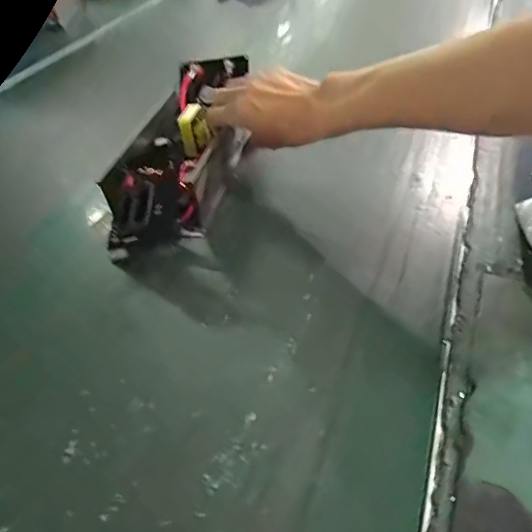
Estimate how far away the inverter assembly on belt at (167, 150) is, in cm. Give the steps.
Opposite edges: (249, 64), (111, 258)
True span ≈ 26.2 cm
Span in the image = √((249 − 111)² + (258 − 64)²) = 238 px
Focal length ≈ 490 px
Depth = focal length × true span ÷ span in the image = 490 × 26.2 ÷ 238 = 53.9 cm
